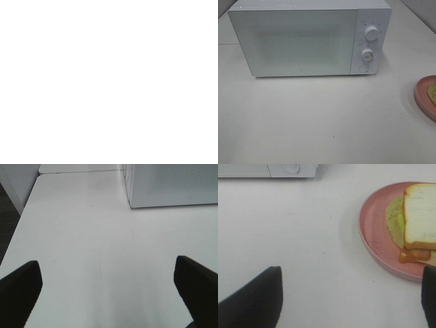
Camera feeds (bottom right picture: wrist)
[request] In the approach direction, what's the distance between the fingertips and the round pink plate at (370,232)? Round it. Spell it out.
[reply] Thirty centimetres.
[request] Which way should I jog the tool to line it up with the round pink plate at (370,232), left or right?
[reply] Right.
